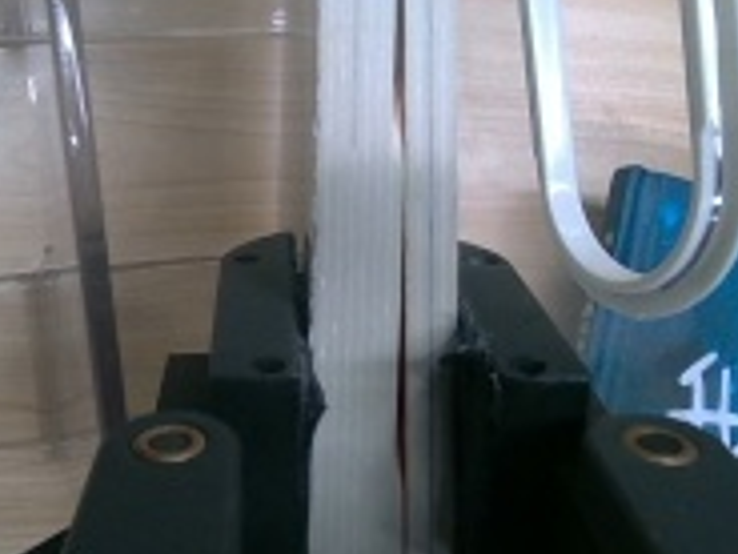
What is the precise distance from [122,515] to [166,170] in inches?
6.42

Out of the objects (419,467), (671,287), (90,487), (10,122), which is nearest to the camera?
(90,487)

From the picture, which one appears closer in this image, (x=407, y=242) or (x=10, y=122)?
(x=407, y=242)

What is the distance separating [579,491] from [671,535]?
0.013m

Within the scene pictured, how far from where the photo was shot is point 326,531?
3.46 inches

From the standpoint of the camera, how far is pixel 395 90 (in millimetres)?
96

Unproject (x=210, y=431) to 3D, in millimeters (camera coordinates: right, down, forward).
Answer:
(-14, 14, 76)

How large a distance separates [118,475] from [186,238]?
15.5cm

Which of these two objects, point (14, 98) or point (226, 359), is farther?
point (14, 98)

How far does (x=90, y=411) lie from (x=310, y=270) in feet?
0.451

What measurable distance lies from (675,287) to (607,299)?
15mm

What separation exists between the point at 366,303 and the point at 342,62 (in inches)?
1.03

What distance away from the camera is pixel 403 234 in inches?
3.71

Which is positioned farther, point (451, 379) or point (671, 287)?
point (671, 287)

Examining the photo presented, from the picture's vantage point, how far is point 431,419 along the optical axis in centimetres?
9.2

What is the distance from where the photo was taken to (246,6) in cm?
22.5

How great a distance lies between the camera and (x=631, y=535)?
0.067 meters

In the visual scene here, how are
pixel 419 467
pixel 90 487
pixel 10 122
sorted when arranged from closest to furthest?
pixel 90 487
pixel 419 467
pixel 10 122

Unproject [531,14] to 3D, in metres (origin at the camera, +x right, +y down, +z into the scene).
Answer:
(0.026, -0.043, 0.147)

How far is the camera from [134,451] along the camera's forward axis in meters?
0.073

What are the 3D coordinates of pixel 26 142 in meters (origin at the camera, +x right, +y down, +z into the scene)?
(-0.083, -0.033, 0.204)

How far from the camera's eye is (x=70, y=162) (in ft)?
0.682

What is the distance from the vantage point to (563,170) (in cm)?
14.8
